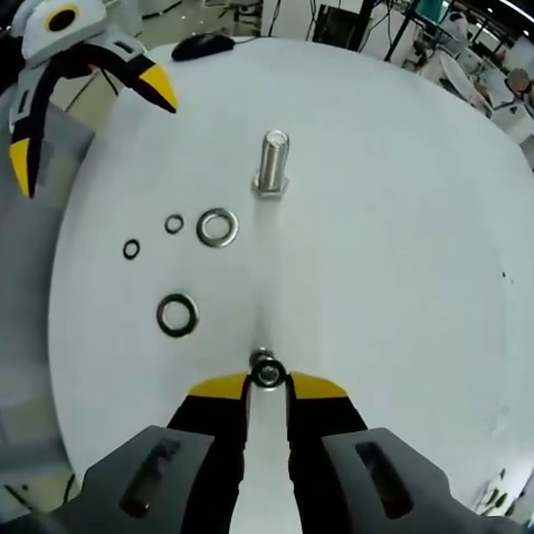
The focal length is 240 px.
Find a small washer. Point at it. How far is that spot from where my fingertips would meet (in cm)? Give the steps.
Where the fingertips would meet: at (264, 377), depth ≈ 12.5 cm
Small washer: at (216, 212), depth ≈ 20.4 cm
Forward = object depth − fingertip depth = 20.4 − 12.5 = 7.9 cm
Right of the fingertips ≈ -4.0 cm
Down from the fingertips ≈ -11.2 cm
Straight-line distance = √(forward² + right² + down²) = √(7.9² + (-4.0)² + (-11.2)²) = 14.3 cm
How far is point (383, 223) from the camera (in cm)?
21.0
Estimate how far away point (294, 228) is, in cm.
20.4
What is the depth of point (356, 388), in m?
0.174
